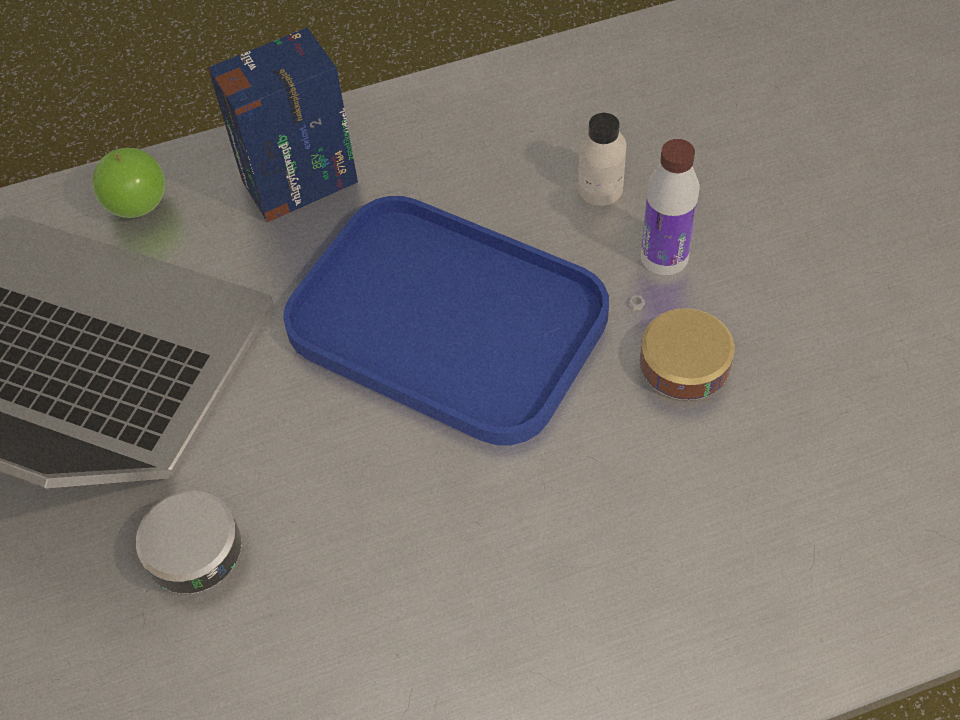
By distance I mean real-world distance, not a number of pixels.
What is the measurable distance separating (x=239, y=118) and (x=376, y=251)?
19.2cm

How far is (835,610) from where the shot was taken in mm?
1029

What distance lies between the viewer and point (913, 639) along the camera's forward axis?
1.01 m

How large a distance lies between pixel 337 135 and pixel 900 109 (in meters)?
0.60

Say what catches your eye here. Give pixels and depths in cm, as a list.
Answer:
- can (188, 542): 105.0 cm
- tray (449, 318): 120.6 cm

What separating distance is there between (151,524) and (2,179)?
67.33 inches

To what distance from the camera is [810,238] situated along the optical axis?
1245 millimetres

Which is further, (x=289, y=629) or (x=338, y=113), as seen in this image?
(x=338, y=113)

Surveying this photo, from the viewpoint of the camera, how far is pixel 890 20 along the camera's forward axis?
4.638ft

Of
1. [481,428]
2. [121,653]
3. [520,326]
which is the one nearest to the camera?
[121,653]

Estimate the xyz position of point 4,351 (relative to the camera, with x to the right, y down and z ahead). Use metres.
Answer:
(-0.458, -0.008, 1.195)

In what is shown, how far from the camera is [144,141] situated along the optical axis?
257.9 cm

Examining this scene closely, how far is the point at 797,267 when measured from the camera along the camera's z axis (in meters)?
1.23

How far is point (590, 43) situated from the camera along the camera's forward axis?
1414 millimetres

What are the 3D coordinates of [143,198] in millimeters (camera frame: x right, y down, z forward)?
(-342, -164, 1260)

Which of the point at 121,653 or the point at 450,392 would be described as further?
the point at 450,392

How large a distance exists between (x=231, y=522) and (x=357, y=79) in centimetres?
175.6

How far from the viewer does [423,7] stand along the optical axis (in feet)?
9.09
